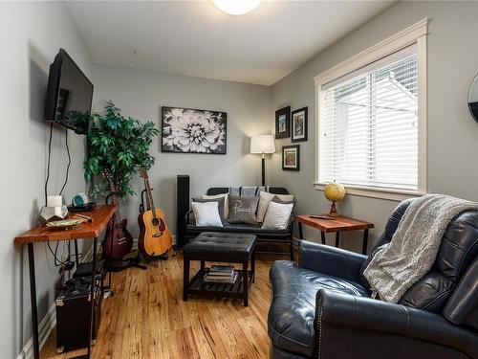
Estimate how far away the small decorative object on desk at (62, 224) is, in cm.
149.8
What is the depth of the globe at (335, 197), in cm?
273.3
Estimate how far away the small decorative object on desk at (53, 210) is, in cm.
165.7
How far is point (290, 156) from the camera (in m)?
3.781
